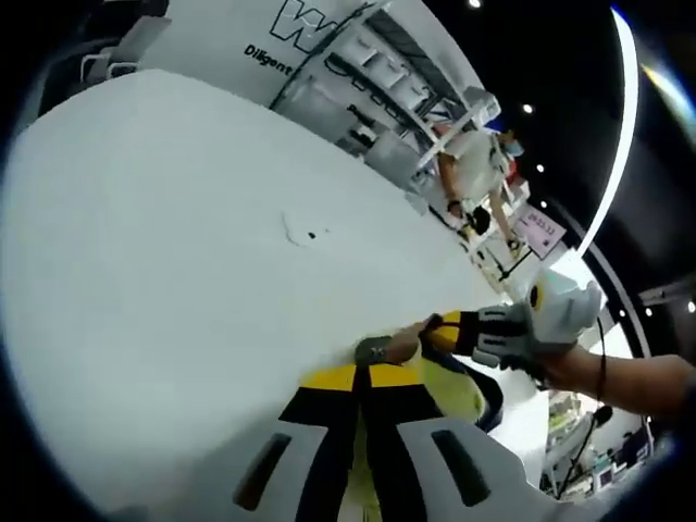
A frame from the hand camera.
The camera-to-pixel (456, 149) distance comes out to 116.5 cm.
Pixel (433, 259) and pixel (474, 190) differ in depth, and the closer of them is pixel (433, 259).
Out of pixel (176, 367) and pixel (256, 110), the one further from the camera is pixel (256, 110).
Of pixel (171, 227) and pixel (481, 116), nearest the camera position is pixel (171, 227).
